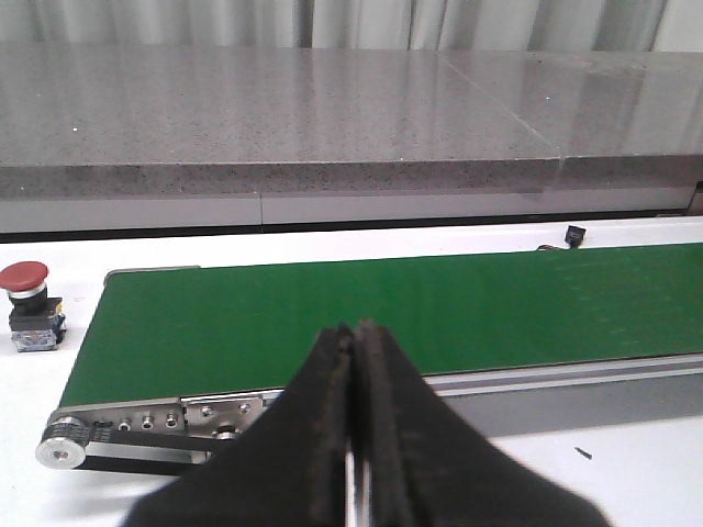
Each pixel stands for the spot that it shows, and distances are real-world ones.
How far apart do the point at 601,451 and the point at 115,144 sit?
1.947 ft

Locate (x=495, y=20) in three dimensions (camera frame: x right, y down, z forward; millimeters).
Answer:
(331, -505, 1250)

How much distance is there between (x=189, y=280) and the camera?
1.522ft

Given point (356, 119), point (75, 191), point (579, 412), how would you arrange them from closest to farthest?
point (579, 412) → point (75, 191) → point (356, 119)

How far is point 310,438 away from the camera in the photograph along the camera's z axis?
72 millimetres

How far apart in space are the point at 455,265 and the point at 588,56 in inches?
37.50

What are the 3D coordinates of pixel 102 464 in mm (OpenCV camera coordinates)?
(-156, 141, 340)

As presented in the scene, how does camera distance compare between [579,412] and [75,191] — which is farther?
[75,191]

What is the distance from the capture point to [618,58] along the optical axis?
3.980 ft

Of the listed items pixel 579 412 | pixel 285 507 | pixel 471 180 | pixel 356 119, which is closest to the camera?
pixel 285 507

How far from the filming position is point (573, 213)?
0.737 meters

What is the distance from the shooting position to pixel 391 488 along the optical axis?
2.66 inches

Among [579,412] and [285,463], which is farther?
[579,412]

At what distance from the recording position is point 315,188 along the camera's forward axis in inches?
25.58

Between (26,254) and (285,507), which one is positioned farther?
(26,254)

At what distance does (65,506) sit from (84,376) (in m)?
0.085

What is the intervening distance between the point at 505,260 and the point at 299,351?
0.225 meters

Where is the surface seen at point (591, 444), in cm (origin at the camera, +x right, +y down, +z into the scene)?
(18.3, 15.7, 41.6)

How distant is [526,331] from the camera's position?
0.421 meters

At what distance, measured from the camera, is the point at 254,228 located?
2.227 ft

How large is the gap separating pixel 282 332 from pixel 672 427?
319 mm

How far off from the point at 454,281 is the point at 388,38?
0.880 metres

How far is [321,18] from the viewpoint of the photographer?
117.5cm
